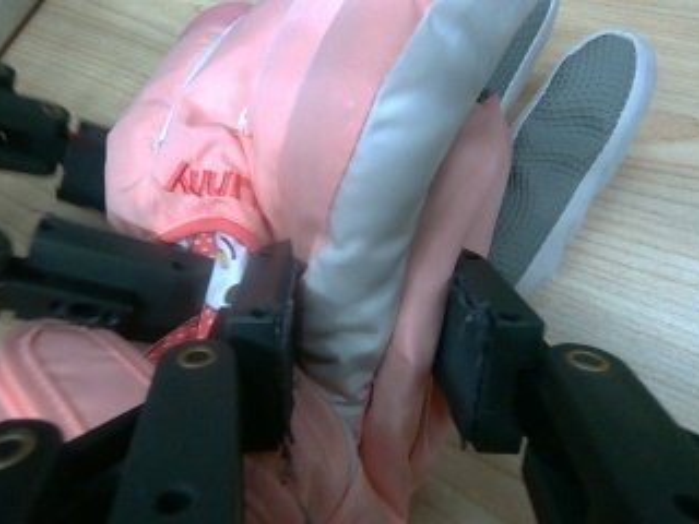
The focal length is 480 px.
The vector from the glove at [346, 140] to the spot at [569, 68] has a length of 0.080 m.
Between the spot at [289, 79] and the spot at [119, 450], the distance is 0.065 m.
The estimated depth of the glove at [346, 140] from the camera is 0.076 m.
